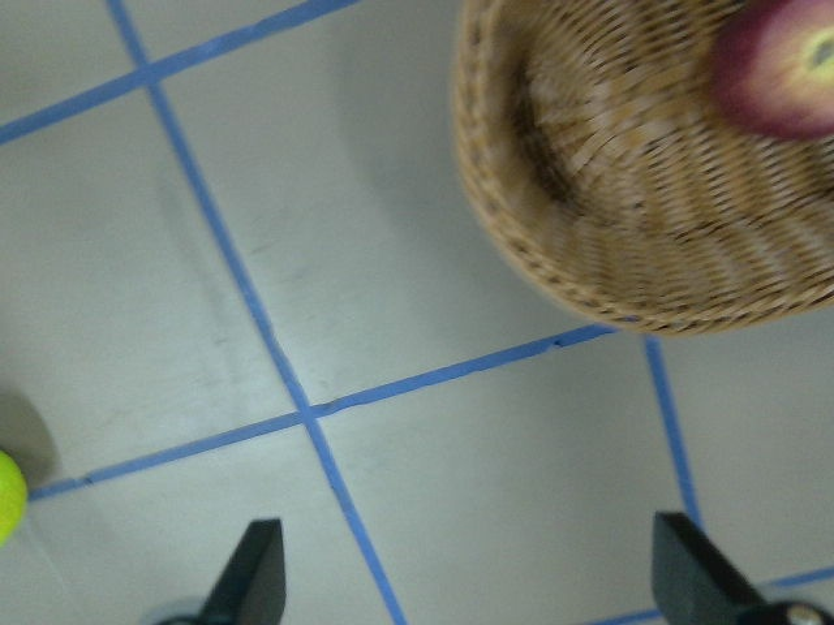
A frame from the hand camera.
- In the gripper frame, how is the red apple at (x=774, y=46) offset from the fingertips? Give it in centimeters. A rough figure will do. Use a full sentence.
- Shift 15 cm to the right, 16 cm up and 13 cm forward.
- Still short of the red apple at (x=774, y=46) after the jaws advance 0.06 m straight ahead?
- Yes
